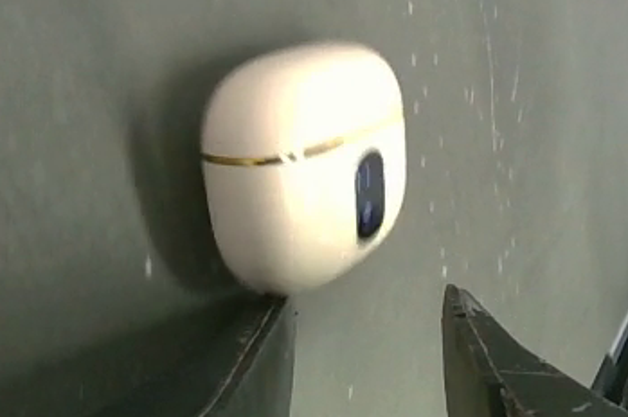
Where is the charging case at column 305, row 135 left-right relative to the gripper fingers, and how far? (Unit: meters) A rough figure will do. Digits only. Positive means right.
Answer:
-0.01
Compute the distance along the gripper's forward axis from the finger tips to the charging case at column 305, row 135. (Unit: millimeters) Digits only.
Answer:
7
